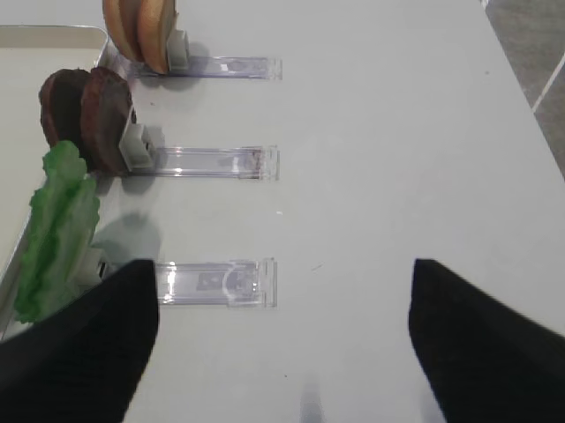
closer to camera: the point at <440, 63> or the point at <266, 214>? Tell me briefly.
The closer one is the point at <266, 214>.
Find the distance between the point at <462, 396> and the camera. Measure in inches. Tell me briefly.
I'd say 3.7 in.
Taking 10 in as the threshold, is the point at <89, 57> beyond it from the camera? Reply YES or NO.
YES
how far away is the point at <348, 87> from the camera in this shot
Measure in inches. Tell me briefly.
18.5 in, roughly.
Camera-to-point at <250, 67> range (inches)? Tell me briefly.
It's about 19.0 in away.
What's the camera's distance to the point at <135, 81> (inches)? Tell me briefly.
Around 17.8 in.
